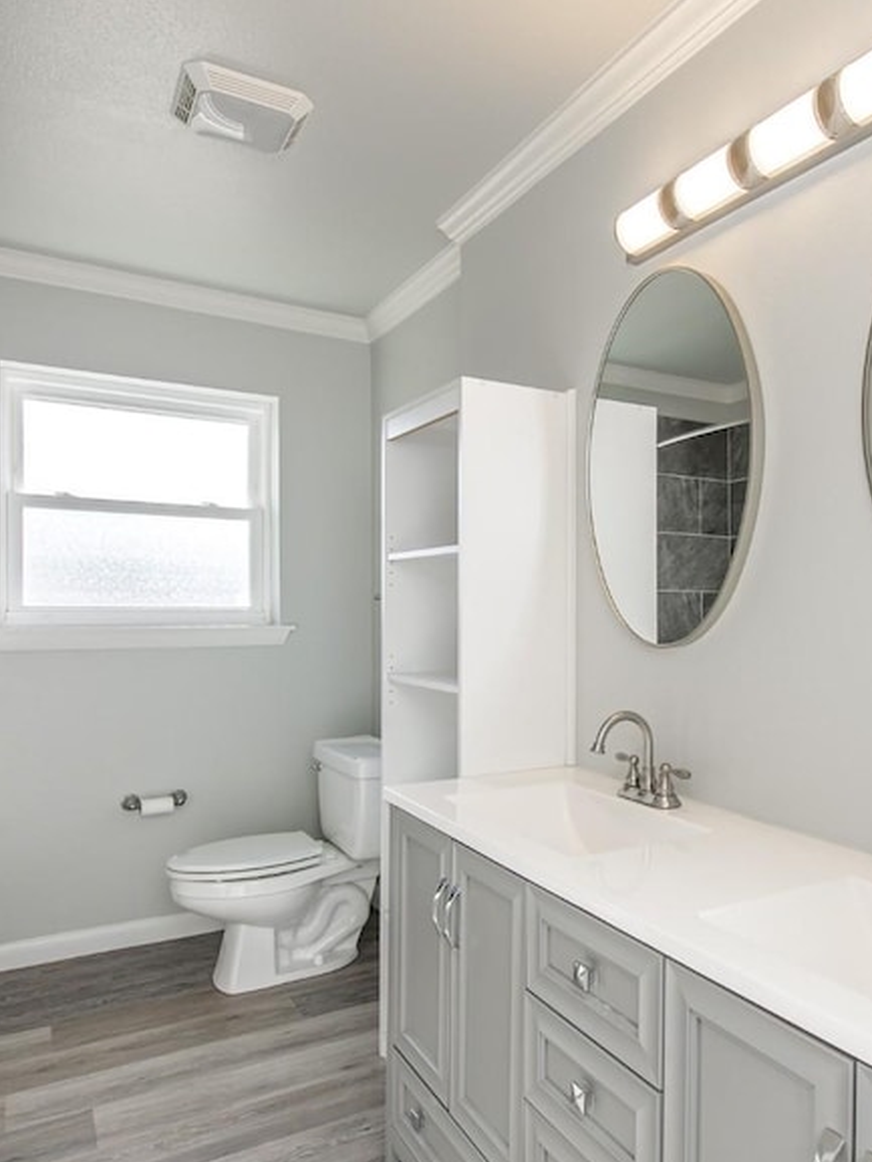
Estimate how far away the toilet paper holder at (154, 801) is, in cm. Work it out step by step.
Edges: (120, 805), (188, 799)
Real size ≈ 25.8 cm
Size in the image = sqrt((188 - 120)^2 + (805 - 799)^2) = 68 px
Focal length ≈ 880 px
Depth = focal length * real size / size in the image = 880 * 25.8 / 68 = 333.9 cm
